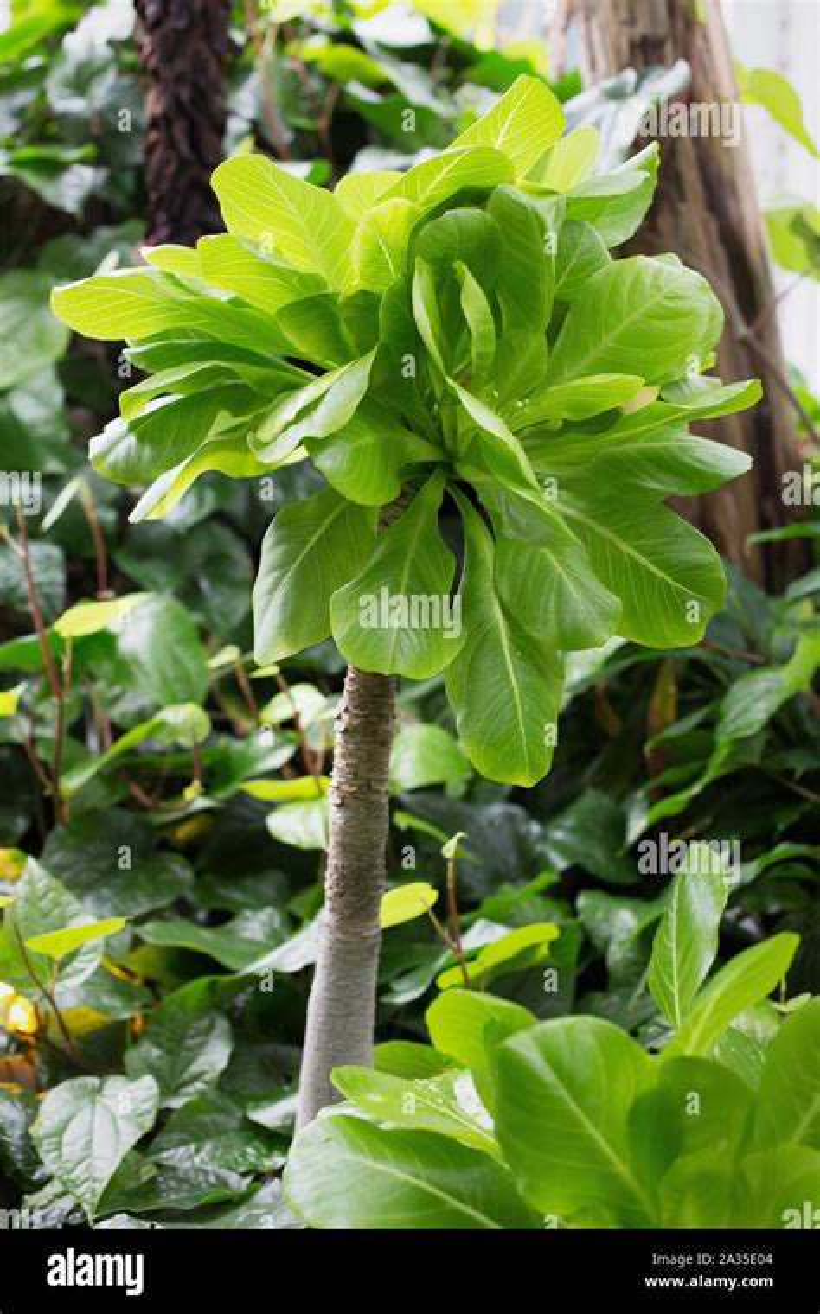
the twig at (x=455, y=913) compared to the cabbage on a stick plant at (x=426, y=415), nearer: cabbage on a stick plant
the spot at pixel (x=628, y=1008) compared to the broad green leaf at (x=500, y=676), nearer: broad green leaf at (x=500, y=676)
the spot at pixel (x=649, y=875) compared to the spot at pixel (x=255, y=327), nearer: spot at pixel (x=255, y=327)
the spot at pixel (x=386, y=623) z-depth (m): 1.63
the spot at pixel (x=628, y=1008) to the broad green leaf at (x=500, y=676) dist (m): 0.75
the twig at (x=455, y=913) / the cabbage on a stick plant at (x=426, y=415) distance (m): 0.64
